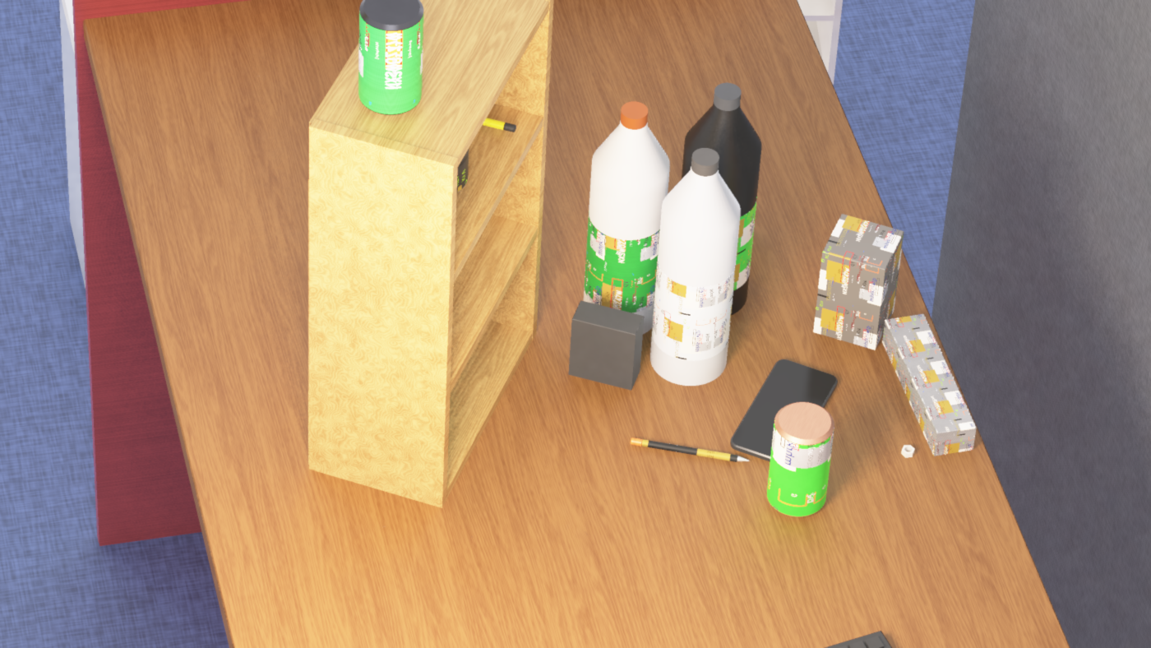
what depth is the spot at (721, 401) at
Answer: Approximately 4.98 meters.
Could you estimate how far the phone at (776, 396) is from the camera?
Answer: About 4.98 meters.
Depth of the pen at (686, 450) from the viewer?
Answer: The pen at (686, 450) sits about 4.91 meters away.
